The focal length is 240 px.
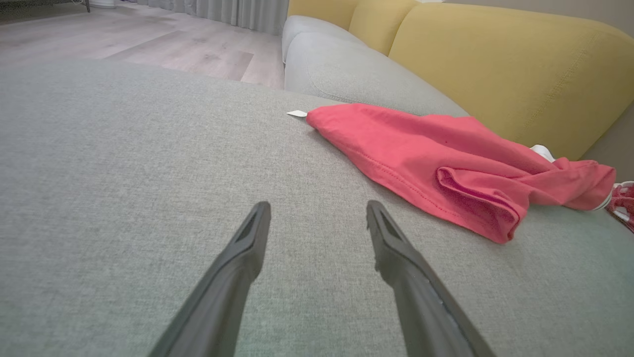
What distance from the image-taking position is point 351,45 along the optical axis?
1.146 metres

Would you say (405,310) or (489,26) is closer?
(405,310)

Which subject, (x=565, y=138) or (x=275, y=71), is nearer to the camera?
(x=565, y=138)

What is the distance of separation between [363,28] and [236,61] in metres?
1.076

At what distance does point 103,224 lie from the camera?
138 millimetres

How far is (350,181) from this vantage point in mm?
221

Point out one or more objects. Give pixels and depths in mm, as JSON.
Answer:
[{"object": "yellow backrest", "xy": [495, 65], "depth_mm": 751}]

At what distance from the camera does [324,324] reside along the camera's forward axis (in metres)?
0.132

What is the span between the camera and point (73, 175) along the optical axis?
156 mm

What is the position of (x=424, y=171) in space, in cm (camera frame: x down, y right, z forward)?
(-1.7, 10.1, 22.9)

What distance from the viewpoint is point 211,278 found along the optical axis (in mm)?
67

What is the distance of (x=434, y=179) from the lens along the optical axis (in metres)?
0.230

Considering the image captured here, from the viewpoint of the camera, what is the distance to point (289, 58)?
1250 mm

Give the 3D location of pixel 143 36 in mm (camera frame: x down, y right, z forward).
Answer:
(-1141, -1296, 1738)

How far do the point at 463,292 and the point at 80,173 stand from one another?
0.910 feet

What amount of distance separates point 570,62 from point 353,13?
231.4 cm

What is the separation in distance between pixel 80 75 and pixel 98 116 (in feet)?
0.425

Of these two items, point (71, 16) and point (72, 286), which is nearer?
point (72, 286)
